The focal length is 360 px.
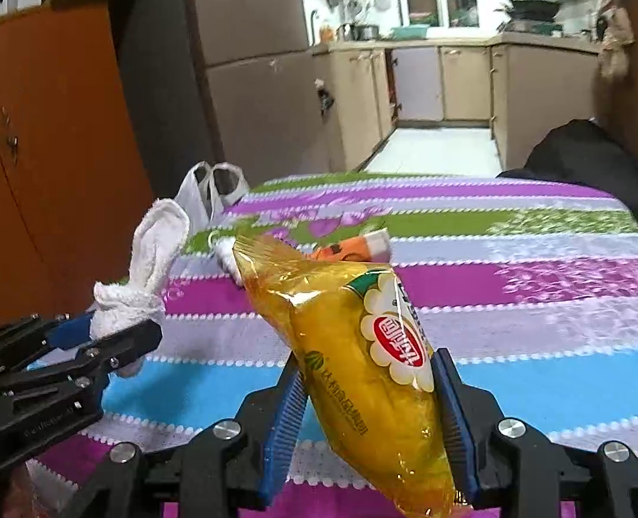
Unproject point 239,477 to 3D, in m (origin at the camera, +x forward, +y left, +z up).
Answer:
(0.066, 0.019, -0.046)

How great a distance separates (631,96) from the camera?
0.879m

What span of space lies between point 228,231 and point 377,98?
2167 millimetres

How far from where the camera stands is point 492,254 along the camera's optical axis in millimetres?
310

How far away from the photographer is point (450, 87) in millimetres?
2611

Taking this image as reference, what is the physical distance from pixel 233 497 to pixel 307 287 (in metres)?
0.071

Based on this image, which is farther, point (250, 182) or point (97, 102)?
point (250, 182)

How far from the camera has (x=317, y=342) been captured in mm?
110

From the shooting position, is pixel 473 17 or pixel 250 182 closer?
pixel 250 182

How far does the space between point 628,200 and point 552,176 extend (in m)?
0.305

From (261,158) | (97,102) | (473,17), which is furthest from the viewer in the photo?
(473,17)

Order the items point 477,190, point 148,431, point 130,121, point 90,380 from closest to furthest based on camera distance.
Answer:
point 90,380 → point 148,431 → point 477,190 → point 130,121

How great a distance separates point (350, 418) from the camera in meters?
0.103

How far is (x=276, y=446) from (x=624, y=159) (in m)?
1.458

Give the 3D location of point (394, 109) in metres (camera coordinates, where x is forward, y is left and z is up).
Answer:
(2.908, -0.620, 1.308)

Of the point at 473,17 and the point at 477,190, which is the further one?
the point at 473,17

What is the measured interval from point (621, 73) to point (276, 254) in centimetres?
150.5

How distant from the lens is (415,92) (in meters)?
2.762

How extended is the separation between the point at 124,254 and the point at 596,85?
1.866m

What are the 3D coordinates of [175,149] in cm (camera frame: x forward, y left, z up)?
(91.2, 40.3, 30.0)

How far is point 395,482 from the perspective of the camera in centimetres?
9.5

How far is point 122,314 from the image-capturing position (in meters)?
0.183

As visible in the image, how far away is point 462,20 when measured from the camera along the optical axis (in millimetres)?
2666
